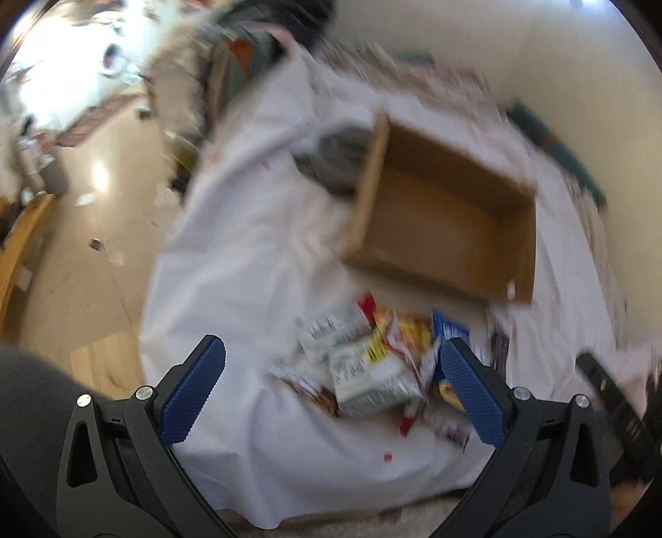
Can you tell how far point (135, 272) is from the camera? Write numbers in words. Seventy-two centimetres
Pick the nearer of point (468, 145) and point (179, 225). Point (179, 225)
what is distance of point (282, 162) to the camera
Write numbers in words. Forty-two centimetres
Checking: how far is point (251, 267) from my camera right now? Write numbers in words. Thirty centimetres
